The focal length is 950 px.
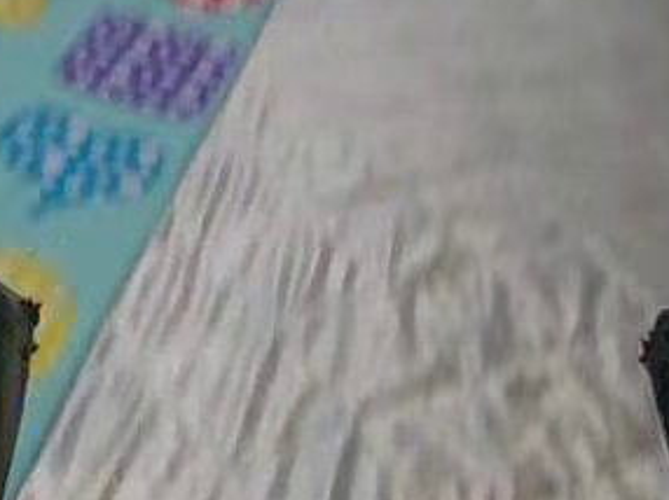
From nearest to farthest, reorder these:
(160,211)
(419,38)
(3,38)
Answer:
1. (160,211)
2. (3,38)
3. (419,38)

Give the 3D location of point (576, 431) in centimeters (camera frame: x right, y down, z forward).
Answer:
(15.4, 11.7, 62.7)

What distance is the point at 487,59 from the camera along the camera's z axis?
970 mm

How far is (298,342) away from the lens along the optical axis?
0.625m

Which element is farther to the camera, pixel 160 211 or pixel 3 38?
pixel 3 38

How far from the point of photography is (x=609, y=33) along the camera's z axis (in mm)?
1076

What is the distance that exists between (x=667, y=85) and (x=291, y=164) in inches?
18.46

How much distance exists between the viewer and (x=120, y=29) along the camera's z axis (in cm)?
84.6

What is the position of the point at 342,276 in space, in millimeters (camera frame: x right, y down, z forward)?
(5, 19, 682)

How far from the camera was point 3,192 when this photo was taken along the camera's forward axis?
2.160 ft

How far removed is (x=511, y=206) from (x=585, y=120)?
0.181 metres

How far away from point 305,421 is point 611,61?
24.48 inches

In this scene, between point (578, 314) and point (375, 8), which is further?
point (375, 8)

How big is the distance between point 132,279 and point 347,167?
0.225 metres

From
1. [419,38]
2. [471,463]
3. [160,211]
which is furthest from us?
[419,38]

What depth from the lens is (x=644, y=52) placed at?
3.499 ft

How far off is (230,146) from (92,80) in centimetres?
13.0

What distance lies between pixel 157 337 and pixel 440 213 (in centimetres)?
27.0

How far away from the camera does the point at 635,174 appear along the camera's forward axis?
878mm

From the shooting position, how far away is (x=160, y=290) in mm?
627

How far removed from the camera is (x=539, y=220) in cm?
78.8

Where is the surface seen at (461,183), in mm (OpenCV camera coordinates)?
(103, -55, 801)

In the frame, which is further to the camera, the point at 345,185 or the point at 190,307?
the point at 345,185
